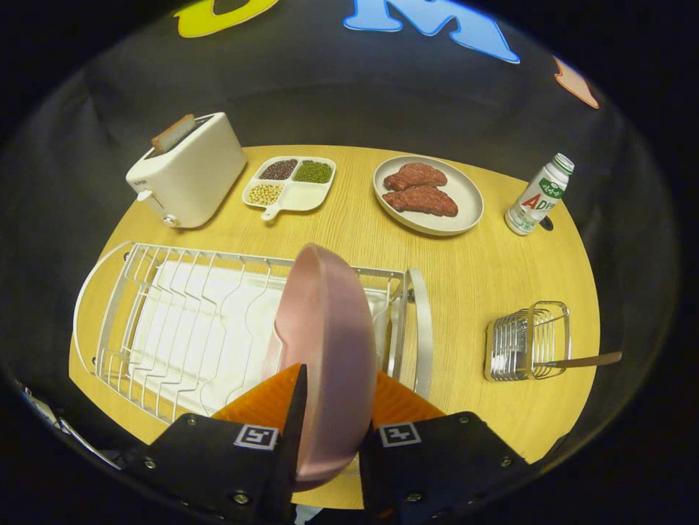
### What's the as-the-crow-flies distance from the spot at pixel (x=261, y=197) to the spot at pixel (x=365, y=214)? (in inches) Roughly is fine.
Approximately 7 inches.

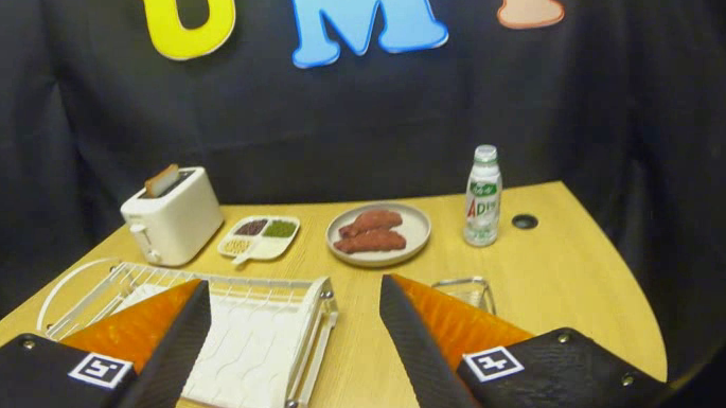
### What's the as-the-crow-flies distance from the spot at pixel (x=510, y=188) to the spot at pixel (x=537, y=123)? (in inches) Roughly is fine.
Approximately 7 inches.

